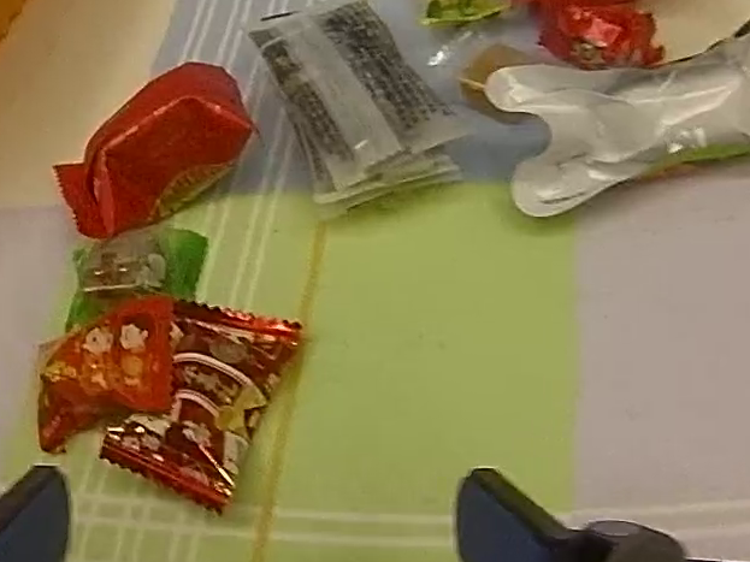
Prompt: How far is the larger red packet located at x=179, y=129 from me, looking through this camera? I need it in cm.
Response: about 25.8cm

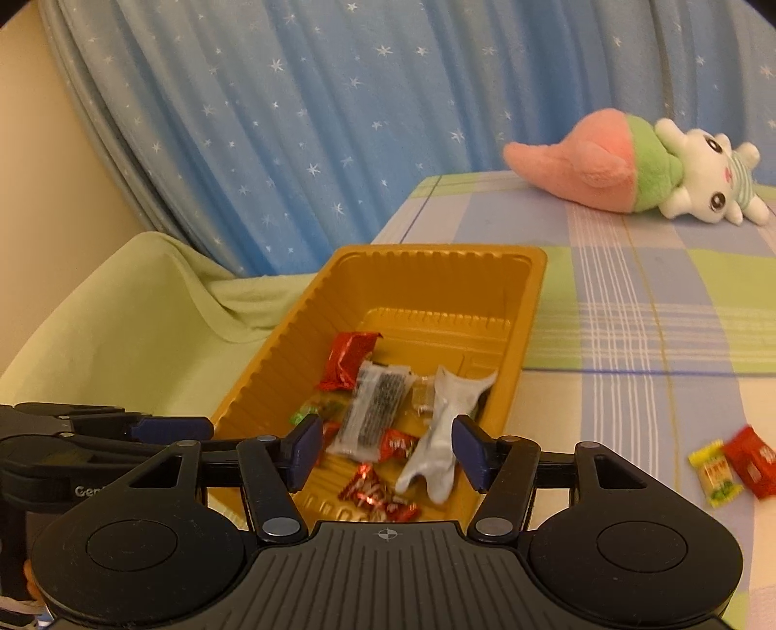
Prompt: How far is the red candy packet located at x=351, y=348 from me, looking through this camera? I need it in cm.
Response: about 31.7cm

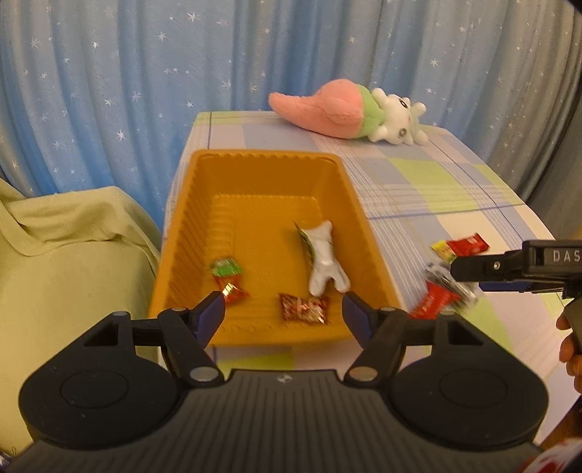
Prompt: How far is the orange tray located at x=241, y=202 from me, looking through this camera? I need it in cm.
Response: about 39.1cm

